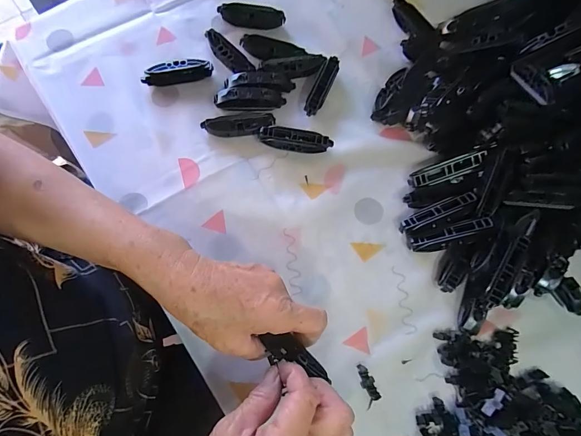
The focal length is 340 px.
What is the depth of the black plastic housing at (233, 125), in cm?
39.0
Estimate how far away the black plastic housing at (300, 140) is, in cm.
38.8
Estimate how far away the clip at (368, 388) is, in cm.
33.2
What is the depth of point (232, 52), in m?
0.404
